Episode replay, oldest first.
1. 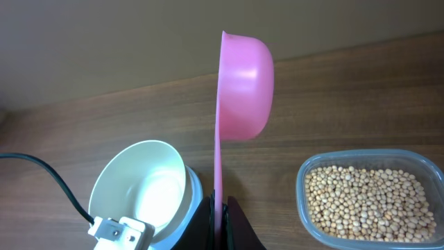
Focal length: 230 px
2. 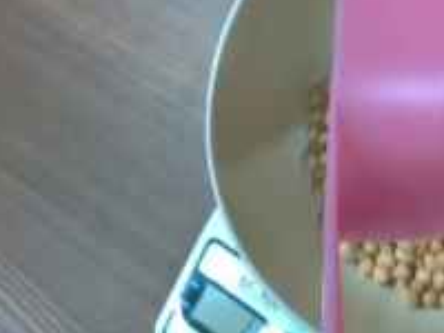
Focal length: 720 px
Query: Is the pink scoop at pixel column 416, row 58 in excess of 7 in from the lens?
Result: no
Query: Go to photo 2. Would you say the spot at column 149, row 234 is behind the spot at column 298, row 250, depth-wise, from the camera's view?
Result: yes
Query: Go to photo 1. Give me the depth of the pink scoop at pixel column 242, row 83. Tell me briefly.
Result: 4 in from the camera.
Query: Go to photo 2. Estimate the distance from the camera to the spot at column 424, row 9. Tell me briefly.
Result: About 4 in from the camera.
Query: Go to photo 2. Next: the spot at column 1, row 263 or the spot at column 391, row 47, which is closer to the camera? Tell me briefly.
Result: The spot at column 391, row 47 is closer.
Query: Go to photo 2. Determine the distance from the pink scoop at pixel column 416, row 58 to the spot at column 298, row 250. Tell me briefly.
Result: Approximately 6 in.
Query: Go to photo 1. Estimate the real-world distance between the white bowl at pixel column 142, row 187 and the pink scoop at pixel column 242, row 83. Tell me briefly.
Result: Around 15 in.
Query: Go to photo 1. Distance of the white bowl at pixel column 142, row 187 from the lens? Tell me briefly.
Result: 16 in from the camera.
